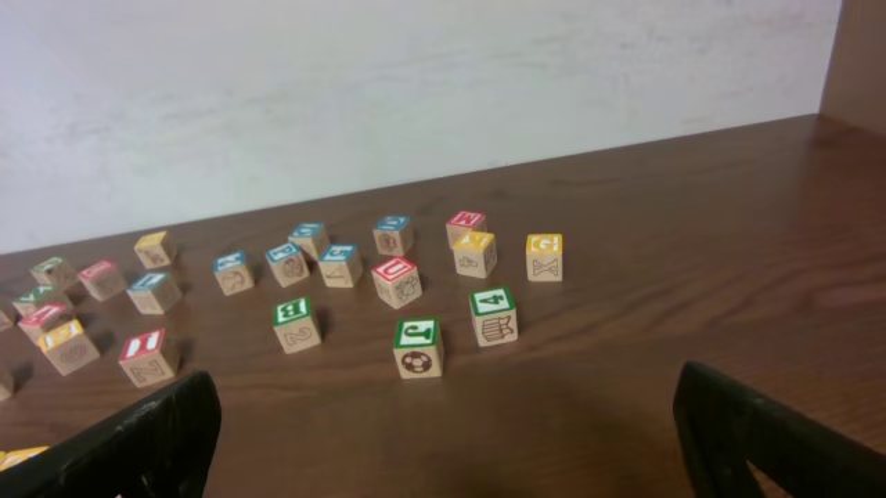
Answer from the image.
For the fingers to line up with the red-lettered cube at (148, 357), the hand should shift 22.5 cm left.
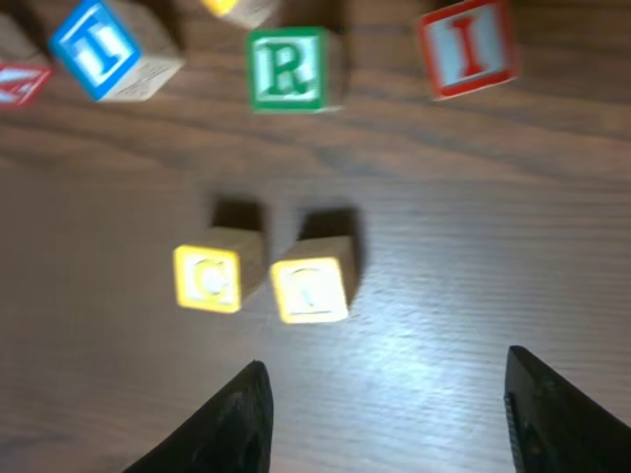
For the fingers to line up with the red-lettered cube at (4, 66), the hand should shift 16.2 cm left.
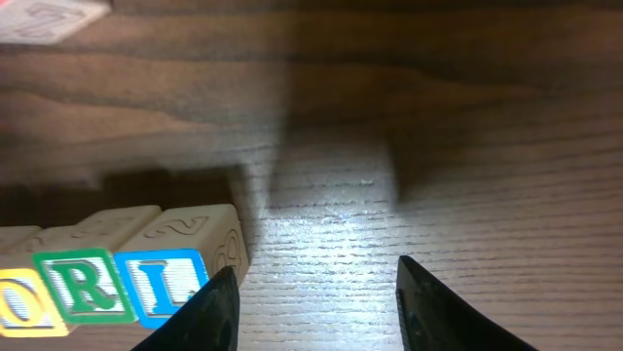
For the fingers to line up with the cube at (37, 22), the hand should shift 7.8 cm left.
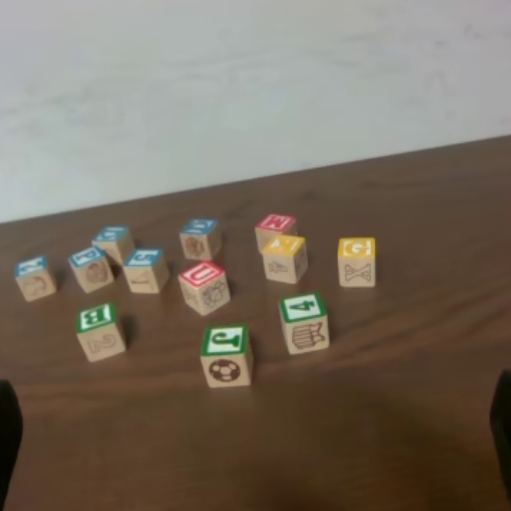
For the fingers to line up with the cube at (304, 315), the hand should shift 3.8 cm right.
